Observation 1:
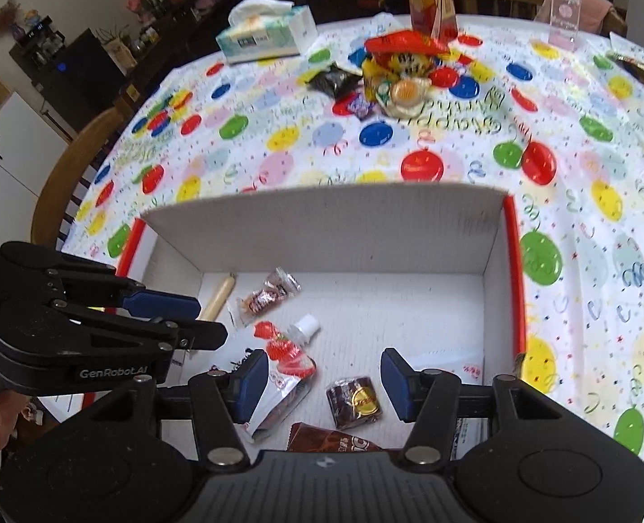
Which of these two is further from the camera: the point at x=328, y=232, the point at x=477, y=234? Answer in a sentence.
Comparing the point at x=477, y=234 and the point at x=328, y=232, the more distant object is the point at x=328, y=232.
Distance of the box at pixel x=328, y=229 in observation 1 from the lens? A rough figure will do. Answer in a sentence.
From the lens, the box at pixel x=328, y=229 in observation 1 is about 24 cm away.
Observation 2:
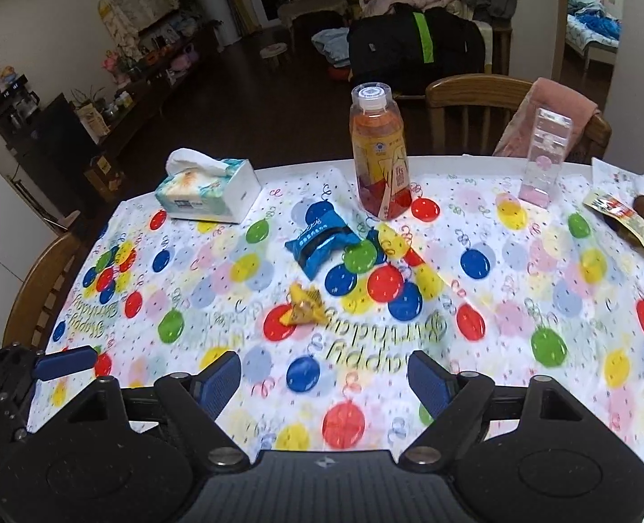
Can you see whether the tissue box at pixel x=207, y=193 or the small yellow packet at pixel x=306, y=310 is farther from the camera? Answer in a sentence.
Measured from the camera, the farther of the tissue box at pixel x=207, y=193 and the small yellow packet at pixel x=306, y=310 is the tissue box.
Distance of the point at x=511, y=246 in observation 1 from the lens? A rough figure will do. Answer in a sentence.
Relative to the camera, the point at x=511, y=246 in observation 1 sits at a depth of 16 cm.
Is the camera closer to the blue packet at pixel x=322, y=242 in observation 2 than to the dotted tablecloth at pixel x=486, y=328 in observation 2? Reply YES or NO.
NO
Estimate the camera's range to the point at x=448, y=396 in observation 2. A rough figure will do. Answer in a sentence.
The point at x=448, y=396 in observation 2 appears at a camera distance of 9 cm.
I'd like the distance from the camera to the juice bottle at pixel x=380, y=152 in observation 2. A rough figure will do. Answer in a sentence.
The juice bottle at pixel x=380, y=152 in observation 2 appears at a camera distance of 37 cm.
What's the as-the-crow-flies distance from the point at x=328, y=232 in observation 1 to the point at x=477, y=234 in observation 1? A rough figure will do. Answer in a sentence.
The estimated distance from the point at x=477, y=234 in observation 1 to the point at x=328, y=232 in observation 1 is 10 cm.
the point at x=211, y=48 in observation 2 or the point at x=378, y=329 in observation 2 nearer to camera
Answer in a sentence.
The point at x=211, y=48 in observation 2 and the point at x=378, y=329 in observation 2 differ in depth, and the closer of them is the point at x=378, y=329 in observation 2.
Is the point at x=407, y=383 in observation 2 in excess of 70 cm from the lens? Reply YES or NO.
NO
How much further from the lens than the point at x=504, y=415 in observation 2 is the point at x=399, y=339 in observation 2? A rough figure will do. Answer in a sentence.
Along the optical axis, the point at x=399, y=339 in observation 2 is offset behind the point at x=504, y=415 in observation 2 by 28 cm.
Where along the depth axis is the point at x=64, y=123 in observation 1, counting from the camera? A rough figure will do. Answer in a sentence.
From the lens, the point at x=64, y=123 in observation 1 is about 179 cm away.
